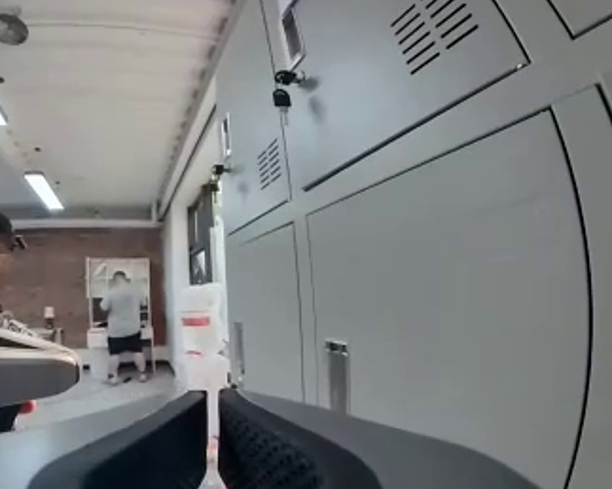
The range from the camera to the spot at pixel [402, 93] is 0.236 metres.
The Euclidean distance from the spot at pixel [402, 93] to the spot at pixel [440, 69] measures 0.039 metres.
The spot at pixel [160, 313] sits 4.013 metres from the camera.
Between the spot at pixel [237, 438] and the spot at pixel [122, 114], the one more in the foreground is the spot at pixel [237, 438].
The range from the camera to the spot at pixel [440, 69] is 0.204 metres.
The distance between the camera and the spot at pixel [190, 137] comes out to 2.457 metres.
